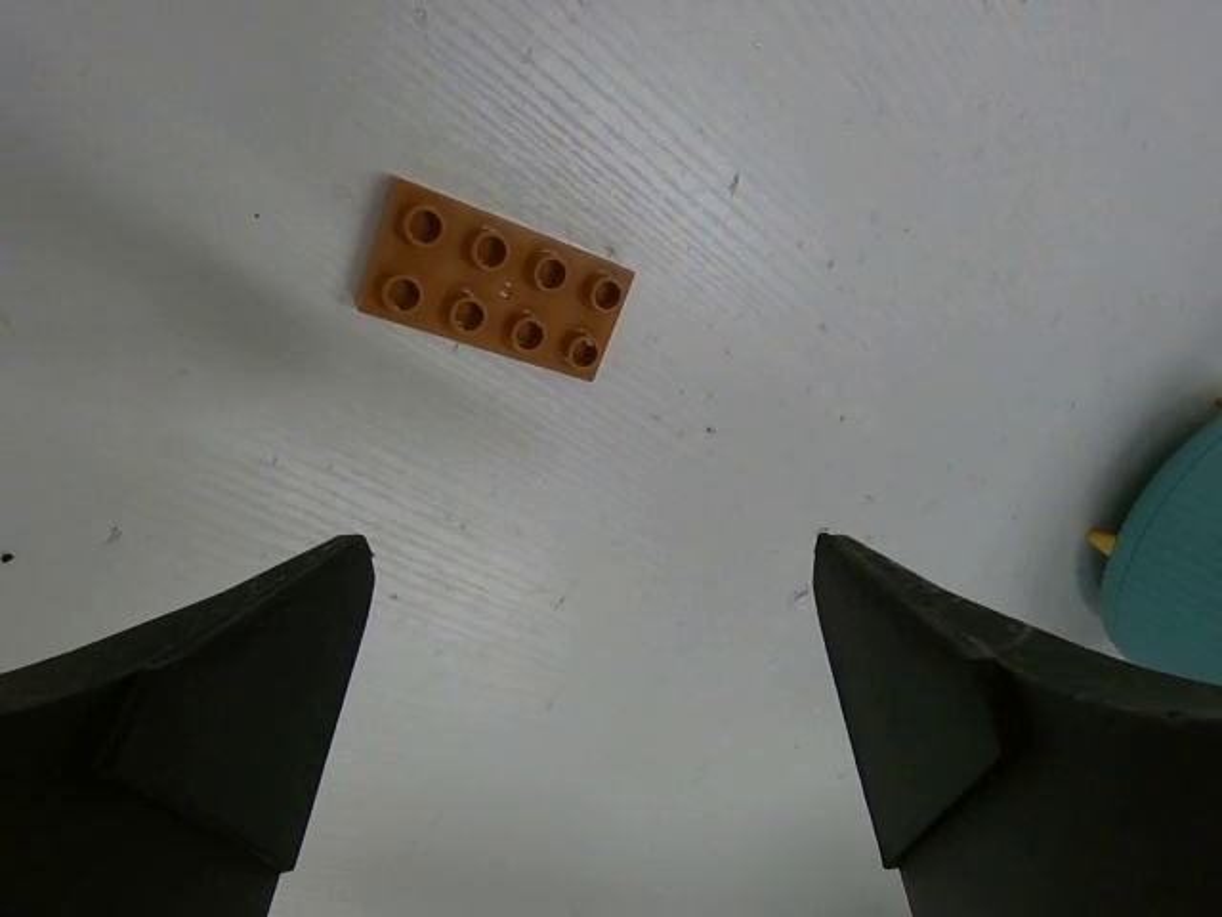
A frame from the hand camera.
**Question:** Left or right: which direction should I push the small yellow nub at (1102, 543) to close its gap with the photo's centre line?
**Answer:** Left.

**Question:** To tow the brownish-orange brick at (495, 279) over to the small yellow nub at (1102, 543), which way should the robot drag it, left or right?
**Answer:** Right.

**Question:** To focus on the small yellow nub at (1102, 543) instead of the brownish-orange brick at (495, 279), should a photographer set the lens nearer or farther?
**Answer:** Farther.

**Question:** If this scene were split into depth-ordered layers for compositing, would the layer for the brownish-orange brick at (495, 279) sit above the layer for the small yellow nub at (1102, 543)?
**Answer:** Yes.

